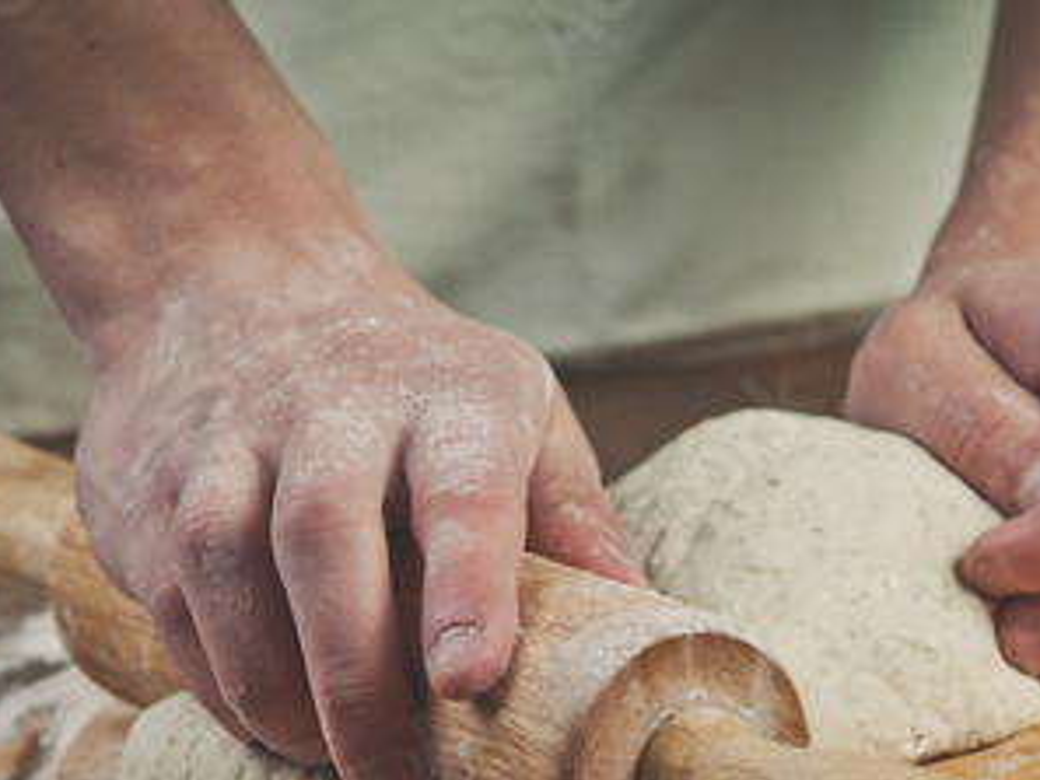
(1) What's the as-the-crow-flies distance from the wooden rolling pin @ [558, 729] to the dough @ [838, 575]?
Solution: 0.198m
